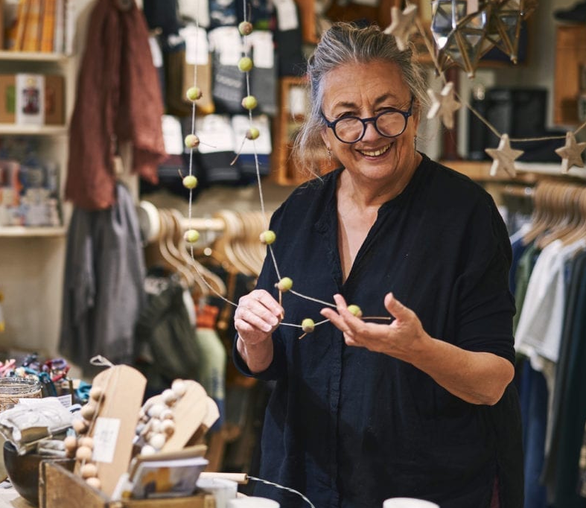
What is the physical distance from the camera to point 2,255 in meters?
5.06

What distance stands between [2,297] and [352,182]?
3.08 meters

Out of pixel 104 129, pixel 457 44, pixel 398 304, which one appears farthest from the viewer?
pixel 104 129

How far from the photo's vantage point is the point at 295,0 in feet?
17.8

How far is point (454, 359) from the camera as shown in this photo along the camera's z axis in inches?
73.0

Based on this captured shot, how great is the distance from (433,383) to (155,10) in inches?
129

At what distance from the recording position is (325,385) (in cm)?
213

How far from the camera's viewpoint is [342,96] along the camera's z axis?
2049mm

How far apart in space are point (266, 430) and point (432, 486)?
35 centimetres

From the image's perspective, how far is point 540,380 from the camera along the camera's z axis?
14.3ft

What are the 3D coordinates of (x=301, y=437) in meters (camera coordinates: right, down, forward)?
(0.02, 0.33, 2.16)

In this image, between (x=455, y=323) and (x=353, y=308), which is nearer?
(x=353, y=308)

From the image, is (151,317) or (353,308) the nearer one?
(353,308)

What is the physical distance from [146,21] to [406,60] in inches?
121

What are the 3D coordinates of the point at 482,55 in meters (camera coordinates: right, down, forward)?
(0.34, -0.35, 2.12)

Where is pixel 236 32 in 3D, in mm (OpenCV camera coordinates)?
(-245, -960, 5152)

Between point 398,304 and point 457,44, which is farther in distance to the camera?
point 457,44

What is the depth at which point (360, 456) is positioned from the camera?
208 centimetres

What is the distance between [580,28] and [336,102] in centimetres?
379

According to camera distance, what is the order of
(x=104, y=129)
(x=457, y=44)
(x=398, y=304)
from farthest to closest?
1. (x=104, y=129)
2. (x=457, y=44)
3. (x=398, y=304)

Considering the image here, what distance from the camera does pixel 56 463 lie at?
1.66 metres

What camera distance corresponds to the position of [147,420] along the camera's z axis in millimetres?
1663

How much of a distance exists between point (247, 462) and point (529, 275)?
1.56 meters
